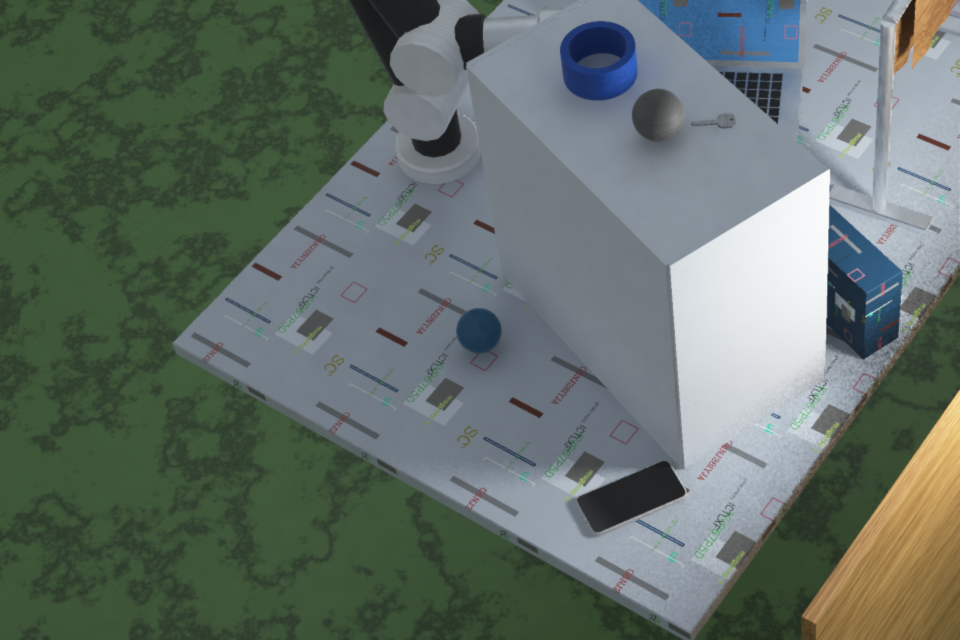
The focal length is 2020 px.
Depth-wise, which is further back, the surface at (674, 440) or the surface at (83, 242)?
The surface at (83, 242)
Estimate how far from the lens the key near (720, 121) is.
8.5 ft
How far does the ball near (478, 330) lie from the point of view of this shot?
9.6 ft
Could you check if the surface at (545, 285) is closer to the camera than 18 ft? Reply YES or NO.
YES
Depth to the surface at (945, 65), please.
10.5 ft
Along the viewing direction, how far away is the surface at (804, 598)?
11.3 ft
